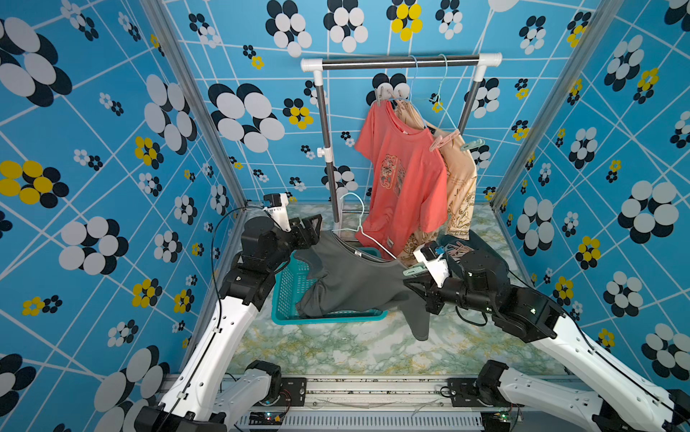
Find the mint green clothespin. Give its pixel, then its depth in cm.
(468, 146), 62.2 cm
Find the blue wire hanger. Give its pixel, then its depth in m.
(422, 117), 0.772 m
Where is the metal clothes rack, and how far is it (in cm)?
(326, 153), 82.6 cm
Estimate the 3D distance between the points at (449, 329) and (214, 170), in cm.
103.3
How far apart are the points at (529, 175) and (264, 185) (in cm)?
110.3
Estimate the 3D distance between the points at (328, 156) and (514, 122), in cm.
69.8
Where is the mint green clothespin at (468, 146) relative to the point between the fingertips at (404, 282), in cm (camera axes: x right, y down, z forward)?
14.7, -32.2, -2.2
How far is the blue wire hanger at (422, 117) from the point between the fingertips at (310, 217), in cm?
43.6
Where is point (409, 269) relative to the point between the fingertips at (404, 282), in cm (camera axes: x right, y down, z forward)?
0.7, -3.5, -3.0
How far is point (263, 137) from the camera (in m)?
1.015
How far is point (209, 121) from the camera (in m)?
0.941
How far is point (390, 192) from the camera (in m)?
0.925
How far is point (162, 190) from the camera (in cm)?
76.3
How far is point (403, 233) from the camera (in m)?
0.910
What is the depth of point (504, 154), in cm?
106.5
